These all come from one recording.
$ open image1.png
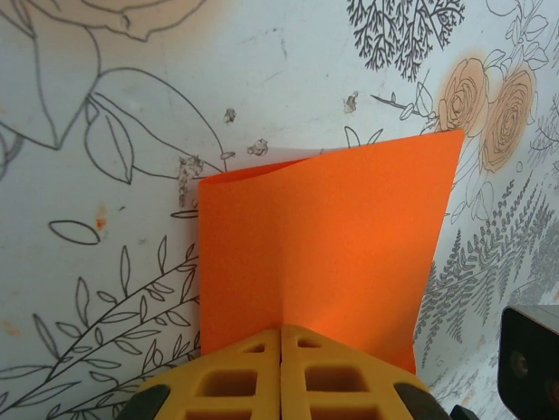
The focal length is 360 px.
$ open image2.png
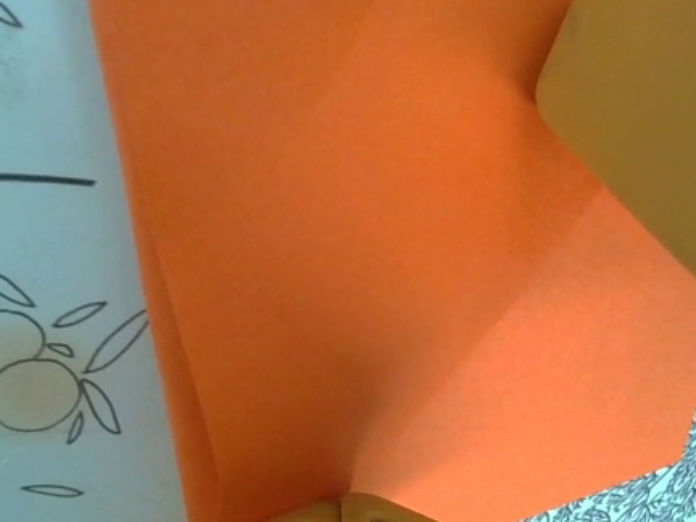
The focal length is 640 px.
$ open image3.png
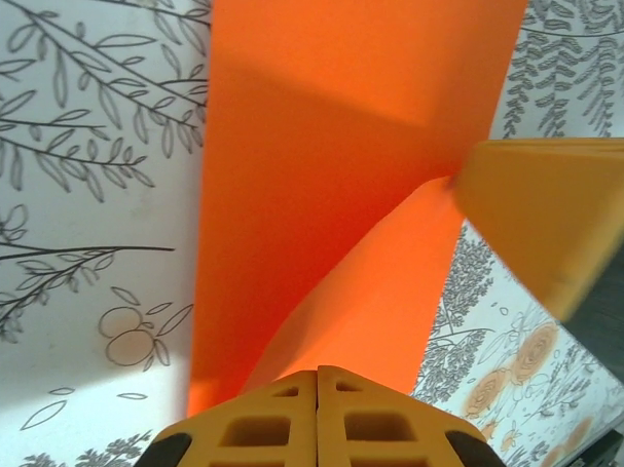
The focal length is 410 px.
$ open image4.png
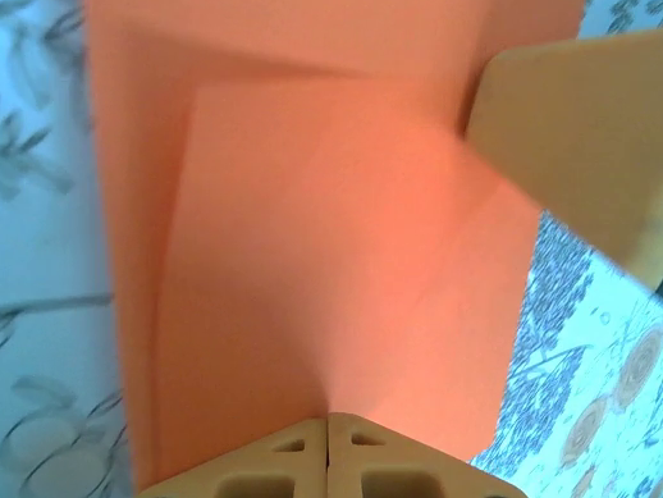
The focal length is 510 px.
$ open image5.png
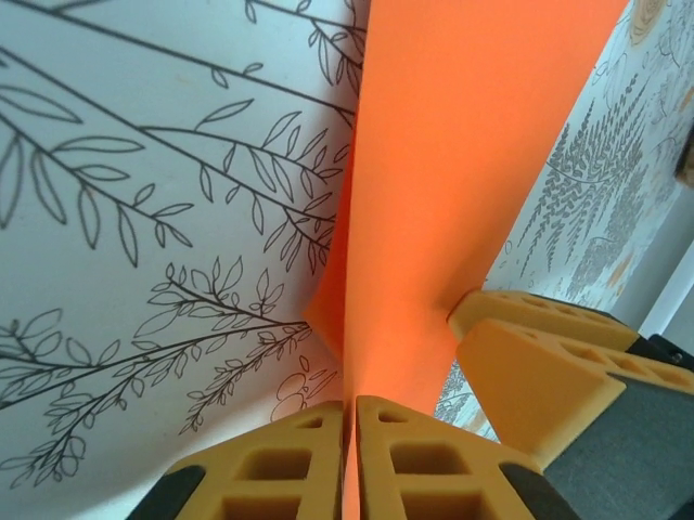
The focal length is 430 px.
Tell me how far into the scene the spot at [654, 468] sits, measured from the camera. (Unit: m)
0.103
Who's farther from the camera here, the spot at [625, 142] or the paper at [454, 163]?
spot at [625, 142]
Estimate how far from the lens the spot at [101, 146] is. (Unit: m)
0.051
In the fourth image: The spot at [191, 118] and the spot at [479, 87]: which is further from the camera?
spot at [479, 87]
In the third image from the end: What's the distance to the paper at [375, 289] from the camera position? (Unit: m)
0.128
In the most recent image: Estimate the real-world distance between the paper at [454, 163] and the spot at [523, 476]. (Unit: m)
0.071
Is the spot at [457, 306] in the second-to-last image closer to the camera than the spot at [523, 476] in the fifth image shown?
No.
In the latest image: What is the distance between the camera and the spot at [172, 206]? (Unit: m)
0.061
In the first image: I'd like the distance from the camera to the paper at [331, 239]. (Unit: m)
0.091
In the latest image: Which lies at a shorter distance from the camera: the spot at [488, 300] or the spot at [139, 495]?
spot at [139, 495]
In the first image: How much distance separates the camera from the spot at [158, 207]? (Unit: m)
0.060
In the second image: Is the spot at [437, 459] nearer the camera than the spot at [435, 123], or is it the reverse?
spot at [435, 123]
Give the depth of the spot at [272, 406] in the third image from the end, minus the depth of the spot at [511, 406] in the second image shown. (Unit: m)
-0.028
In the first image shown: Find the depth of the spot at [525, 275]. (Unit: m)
0.247
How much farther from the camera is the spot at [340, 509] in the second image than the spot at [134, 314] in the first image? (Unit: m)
0.020
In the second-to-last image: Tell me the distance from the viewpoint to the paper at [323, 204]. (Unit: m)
0.077
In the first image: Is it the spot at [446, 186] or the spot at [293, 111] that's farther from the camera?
spot at [446, 186]
